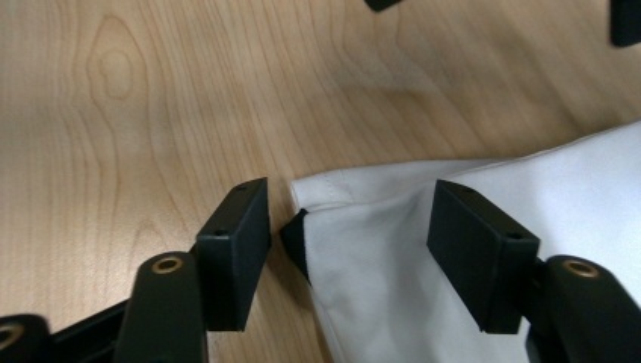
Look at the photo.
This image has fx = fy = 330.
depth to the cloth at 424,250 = 112 millimeters
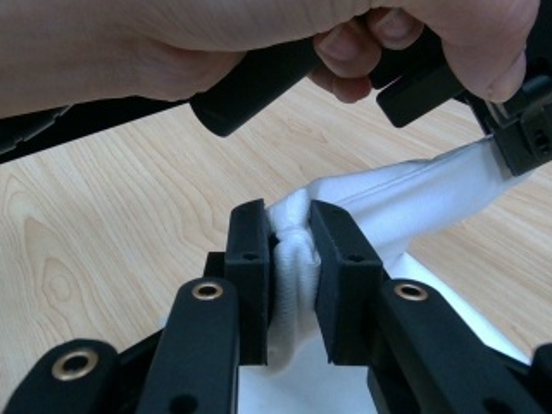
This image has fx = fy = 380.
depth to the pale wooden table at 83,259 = 272 millimeters
